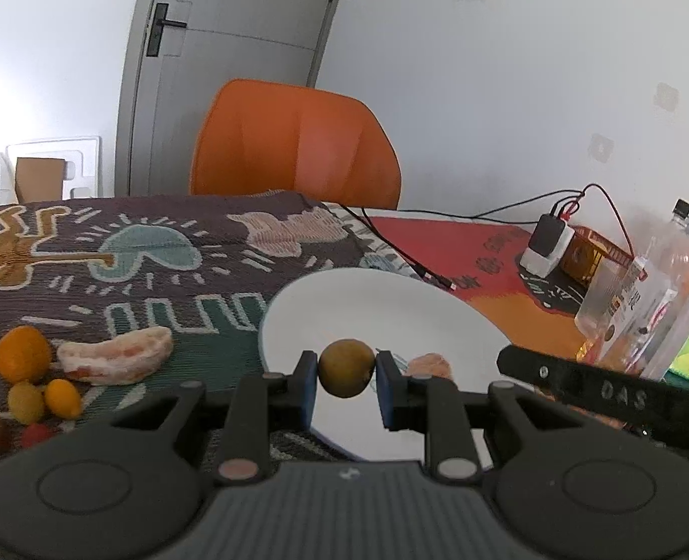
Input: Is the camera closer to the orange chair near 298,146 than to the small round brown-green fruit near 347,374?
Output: No.
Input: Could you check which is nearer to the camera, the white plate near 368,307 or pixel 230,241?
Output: The white plate near 368,307.
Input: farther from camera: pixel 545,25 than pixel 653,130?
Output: Yes.
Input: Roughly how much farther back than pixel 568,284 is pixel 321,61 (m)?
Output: Approx. 0.952 meters.
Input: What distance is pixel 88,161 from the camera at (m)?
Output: Approx. 1.239 meters.
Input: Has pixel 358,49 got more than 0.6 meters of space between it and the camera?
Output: Yes.
